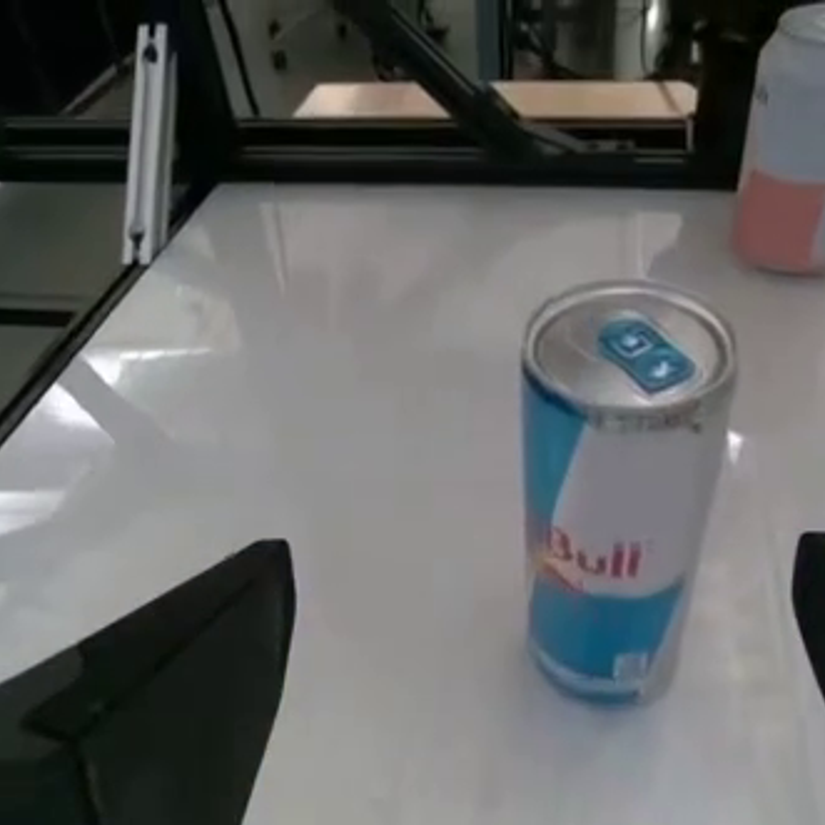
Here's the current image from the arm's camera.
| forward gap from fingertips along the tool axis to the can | 3.4 inches. |
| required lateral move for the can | Right. |
